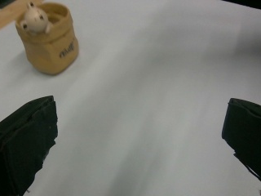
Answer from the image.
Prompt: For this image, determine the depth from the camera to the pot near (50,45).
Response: It's 9.4 in away.

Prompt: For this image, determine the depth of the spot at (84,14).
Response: It's 15.3 in away.

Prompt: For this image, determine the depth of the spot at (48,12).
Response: It's 10.7 in away.

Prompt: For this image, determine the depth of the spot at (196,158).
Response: It's 8.5 in away.

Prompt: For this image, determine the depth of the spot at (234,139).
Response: It's 3.3 in away.

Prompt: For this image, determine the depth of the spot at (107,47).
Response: It's 12.8 in away.

